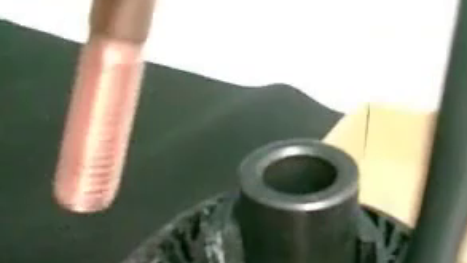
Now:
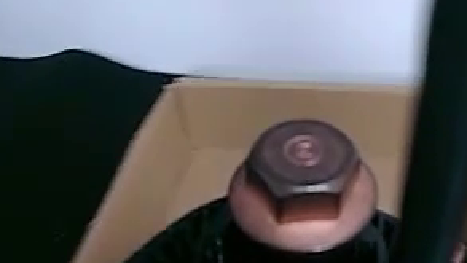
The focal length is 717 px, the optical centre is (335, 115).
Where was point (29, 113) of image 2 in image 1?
[242, 115]
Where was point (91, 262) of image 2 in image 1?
hidden
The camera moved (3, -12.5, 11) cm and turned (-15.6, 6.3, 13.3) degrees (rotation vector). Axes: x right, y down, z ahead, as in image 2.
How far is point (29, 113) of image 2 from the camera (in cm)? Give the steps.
In image 1: (242, 115)
Lens distortion: small
Corrected for the turn = (242, 115) rotated by (15.6, -6.3, -13.3) degrees = (135, -53)
Parallax in y = -53 − 113 = -166 px
Pixels from centre = -53 − 115 = -168 px
Depth = (focal length × move down − pixels from centre × move ahead) ÷ parallax = (717 × (-12.5) − (-168) × 11) ÷ (-166) = (-8962.5 − (-1848)) ÷ (-166) = -7114.5 ÷ (-166) = 42.9 cm
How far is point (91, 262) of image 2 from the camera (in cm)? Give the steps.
In image 1: hidden, so can't triangulate
Estimated depth ≈ 27.9 cm
